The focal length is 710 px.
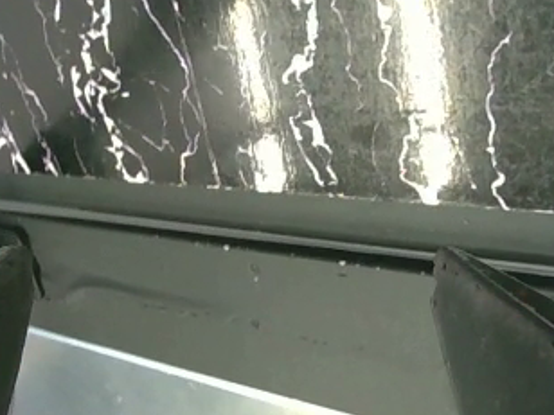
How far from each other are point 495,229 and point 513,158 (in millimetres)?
42

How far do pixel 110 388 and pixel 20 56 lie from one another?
30.9cm

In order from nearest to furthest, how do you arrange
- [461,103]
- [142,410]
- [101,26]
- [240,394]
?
[461,103]
[101,26]
[240,394]
[142,410]

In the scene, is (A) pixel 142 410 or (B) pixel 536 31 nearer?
(B) pixel 536 31

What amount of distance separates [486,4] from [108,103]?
0.258m

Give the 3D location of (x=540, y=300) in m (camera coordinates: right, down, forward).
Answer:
(0.040, 0.014, 0.111)

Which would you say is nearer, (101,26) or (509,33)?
(509,33)

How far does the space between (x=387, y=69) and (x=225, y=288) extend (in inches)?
8.11

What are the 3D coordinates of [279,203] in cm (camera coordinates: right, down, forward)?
(0.1, -0.3, 43.2)

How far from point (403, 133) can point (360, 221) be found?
65 millimetres

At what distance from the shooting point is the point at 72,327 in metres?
0.620

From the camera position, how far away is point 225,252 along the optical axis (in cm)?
47.1

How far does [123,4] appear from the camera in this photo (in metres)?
0.417

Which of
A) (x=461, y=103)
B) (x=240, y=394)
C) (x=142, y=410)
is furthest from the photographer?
(x=142, y=410)

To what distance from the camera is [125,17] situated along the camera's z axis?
1.380 feet

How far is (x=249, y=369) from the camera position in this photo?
51.2 centimetres

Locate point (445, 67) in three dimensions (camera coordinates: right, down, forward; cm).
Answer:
(7.9, -6.6, 33.3)

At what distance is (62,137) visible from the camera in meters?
0.508

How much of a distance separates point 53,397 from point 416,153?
1.655 ft

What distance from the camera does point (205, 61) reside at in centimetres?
40.5

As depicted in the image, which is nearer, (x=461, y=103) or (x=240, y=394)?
(x=461, y=103)

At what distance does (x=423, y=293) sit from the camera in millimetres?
401

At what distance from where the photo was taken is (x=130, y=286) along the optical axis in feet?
1.785
